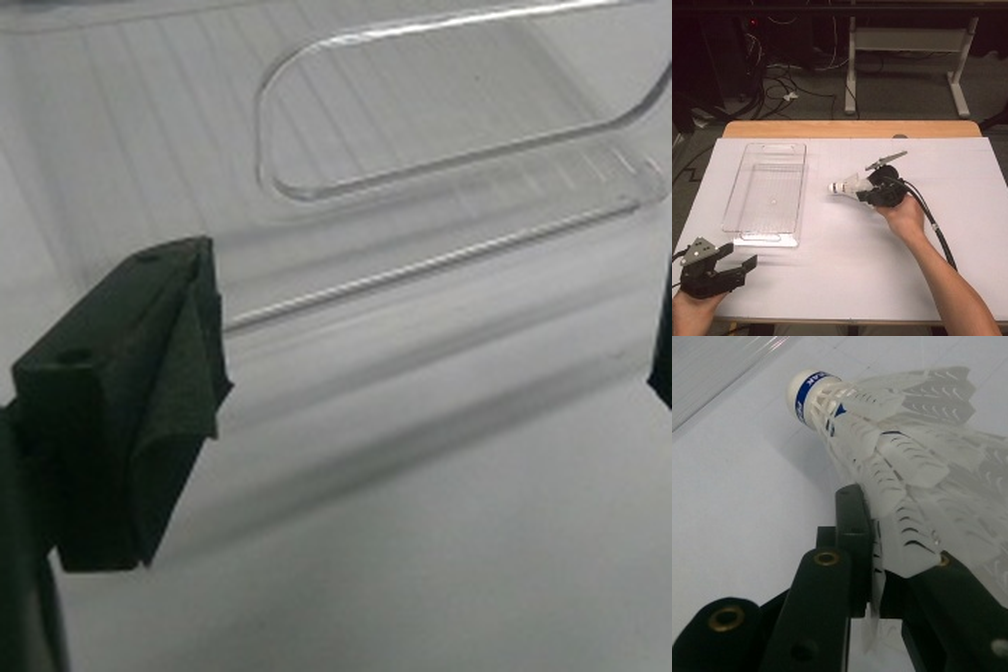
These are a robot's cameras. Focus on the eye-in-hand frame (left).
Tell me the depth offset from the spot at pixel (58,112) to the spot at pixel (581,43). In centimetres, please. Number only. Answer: 13.0
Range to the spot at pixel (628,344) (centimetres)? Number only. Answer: 16.0
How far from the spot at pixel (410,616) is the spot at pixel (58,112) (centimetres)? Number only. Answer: 10.0
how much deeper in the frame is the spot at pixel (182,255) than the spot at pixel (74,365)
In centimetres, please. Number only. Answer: 3.1
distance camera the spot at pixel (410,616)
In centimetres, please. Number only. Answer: 12.5
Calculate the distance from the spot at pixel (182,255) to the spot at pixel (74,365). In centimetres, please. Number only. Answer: 3.5
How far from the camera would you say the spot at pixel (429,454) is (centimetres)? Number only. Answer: 14.2
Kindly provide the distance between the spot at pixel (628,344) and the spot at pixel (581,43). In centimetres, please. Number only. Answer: 11.8
